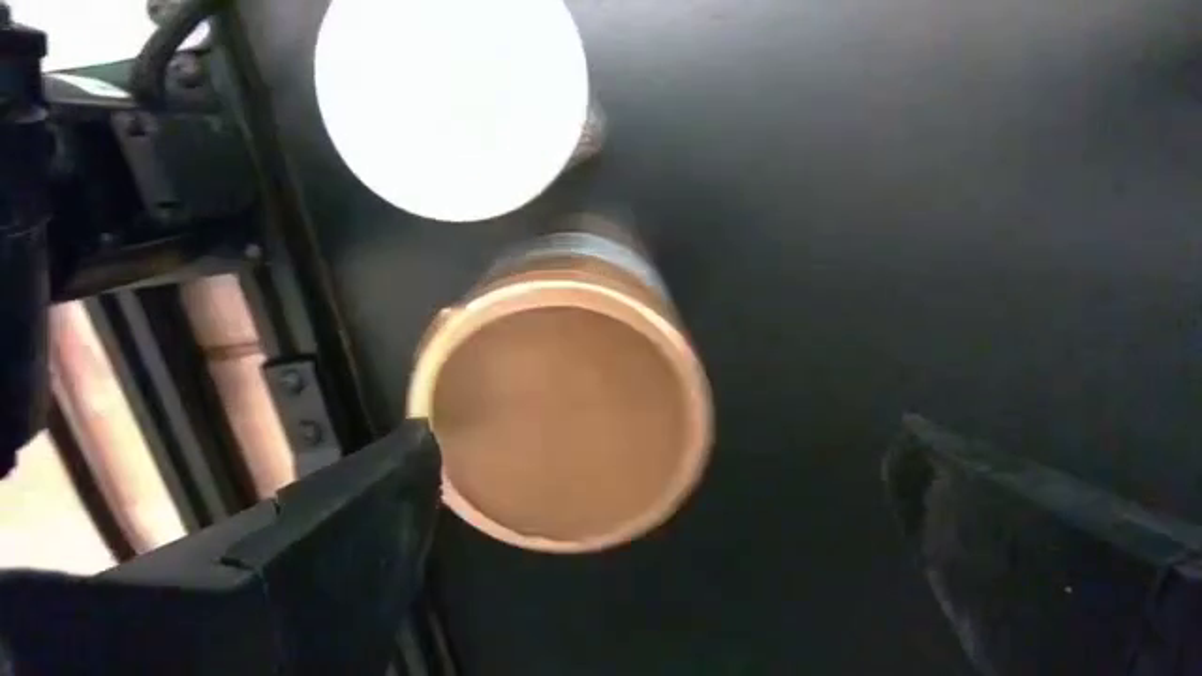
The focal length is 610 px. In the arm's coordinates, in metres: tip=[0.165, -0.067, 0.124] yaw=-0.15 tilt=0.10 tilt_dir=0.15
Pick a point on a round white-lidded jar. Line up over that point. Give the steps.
Round white-lidded jar: at (451, 98)
Where the gripper would land: (655, 432)
Gap right in the picture ≈ -0.035 m
Gap up in the picture ≈ 0.060 m
Picture right, in the arm's axes = (cos(yaw), sin(yaw)) = (cos(-0.15), sin(-0.15)) = (0.989, -0.149)
Picture up, in the arm's axes = (-sin(yaw), cos(yaw)) = (0.149, 0.989)
Move = gap right × picture right + gap up × picture up = -0.035 × (0.989, -0.149) + 0.060 × (0.149, 0.989) = (-0.026, 0.065) m
Goal = tip + move = (0.165, -0.067) + (-0.026, 0.065) = (0.139, -0.002) m
Distance to move = √((-0.026)² + 0.065²) = 0.070 m
Lined up already (within 0.02 m)? 0.070 ≥ 0.02, so no
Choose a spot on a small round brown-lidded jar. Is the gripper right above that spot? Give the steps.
Small round brown-lidded jar: at (560, 414)
Where the gripper would land: (655, 432)
Gap right in the picture ≈ -0.018 m
Gap up in the picture ≈ 0.003 m
Picture right, in the arm's axes = (cos(yaw), sin(yaw)) = (cos(-0.15), sin(-0.15)) = (0.989, -0.149)
Picture up, in the arm's axes = (-sin(yaw), cos(yaw)) = (0.149, 0.989)
Move = gap right × picture right + gap up × picture up = -0.018 × (0.989, -0.149) + 0.003 × (0.149, 0.989) = (-0.017, 0.006) m
Goal = tip + move = (0.165, -0.067) + (-0.017, 0.006) = (0.148, -0.061) m
Distance to move = √((-0.017)² + 0.006²) = 0.018 m
Lined up (within 0.02 m)? 0.018 < 0.02, so yes
